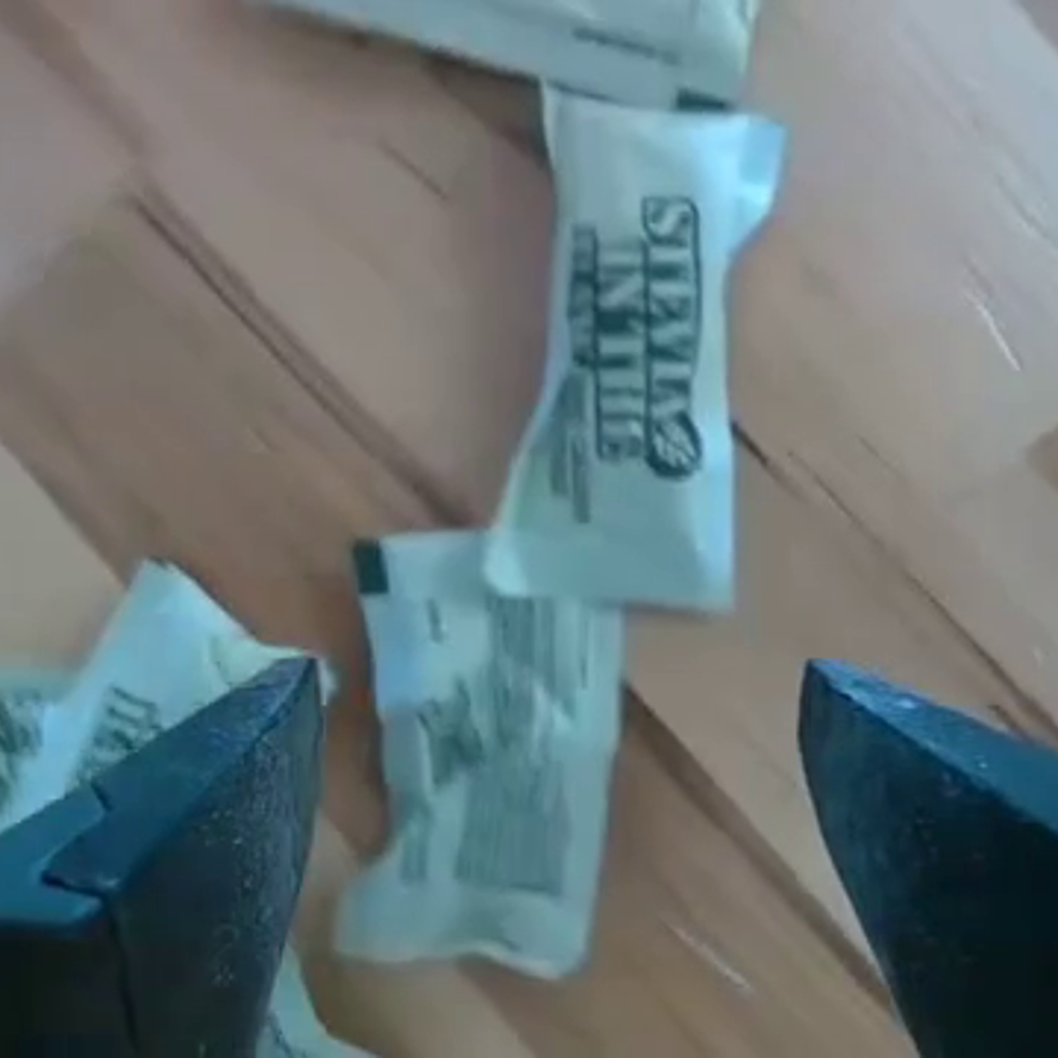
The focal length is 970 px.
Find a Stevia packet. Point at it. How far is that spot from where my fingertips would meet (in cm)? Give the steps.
Where the fingertips would meet: at (573, 698), depth ≈ 10.9 cm
Stevia packet: at (486, 747), depth ≈ 12.7 cm
Forward = object depth − fingertip depth = 12.7 − 10.9 = 1.8 cm
Right of the fingertips ≈ -1.0 cm
Down from the fingertips ≈ 1.0 cm
Total distance = √(forward² + right² + down²) = √(1.8² + (-1.0)² + 1.0²) = 2.3 cm
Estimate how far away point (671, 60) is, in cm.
11.4
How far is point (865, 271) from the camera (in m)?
0.117
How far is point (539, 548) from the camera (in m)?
0.123
